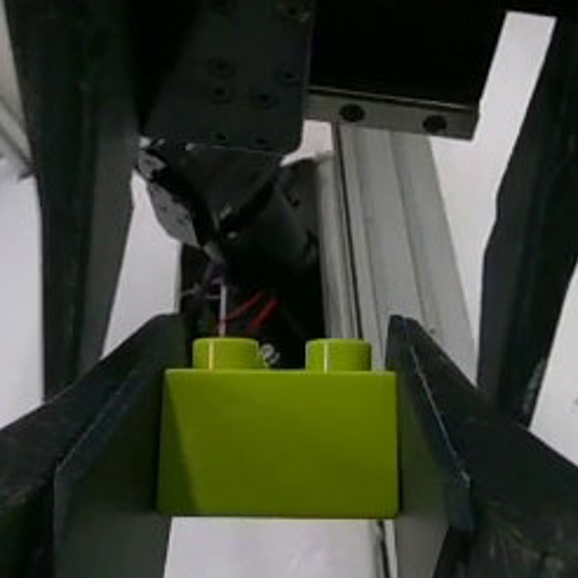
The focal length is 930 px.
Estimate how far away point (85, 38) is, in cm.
16.3
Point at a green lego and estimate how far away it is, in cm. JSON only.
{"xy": [261, 442], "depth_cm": 12.1}
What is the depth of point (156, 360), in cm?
12.2
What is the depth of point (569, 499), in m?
0.076
